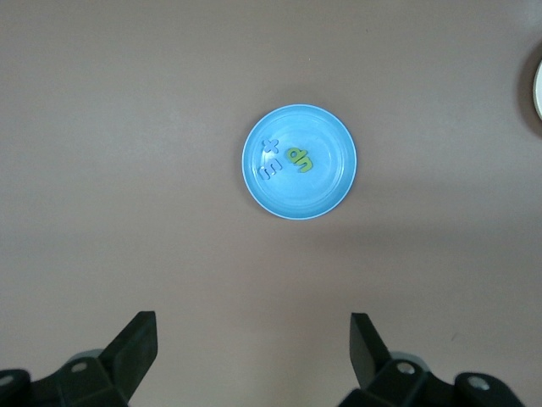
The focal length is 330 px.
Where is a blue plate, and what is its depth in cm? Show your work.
Pixel: (300, 150)
Opposite edges: (299, 104), (299, 219)
Apparent size = 219 - 104 = 115 px
True size ≈ 20.0 cm
Depth = focal length * true size / apparent size = 330 * 20.0 / 115 = 57.4 cm
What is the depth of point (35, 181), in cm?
60.3
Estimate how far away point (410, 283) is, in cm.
63.3
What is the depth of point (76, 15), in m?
0.56
